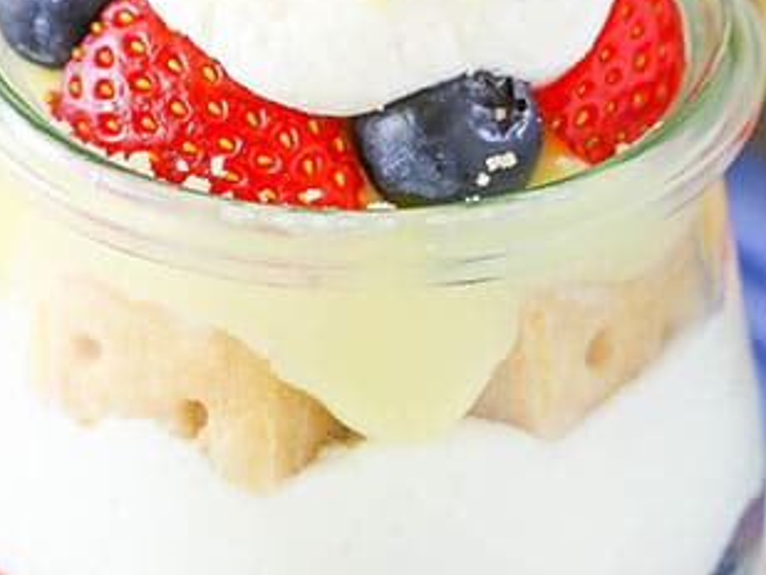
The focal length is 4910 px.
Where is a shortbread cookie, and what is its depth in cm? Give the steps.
Location: (174, 382)
Edges: (38, 318), (321, 449)
Size in pixels = √((321 − 38)² + (449 − 318)²) = 312 px
Actual size ≈ 2.5 cm
Depth = focal length × actual size ÷ size in pixels = 4910 × 2.5 ÷ 312 = 39.3 cm
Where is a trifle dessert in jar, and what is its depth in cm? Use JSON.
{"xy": [355, 303], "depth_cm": 38.5}
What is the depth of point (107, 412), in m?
0.396
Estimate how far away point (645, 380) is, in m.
0.402
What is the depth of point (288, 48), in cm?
38.7
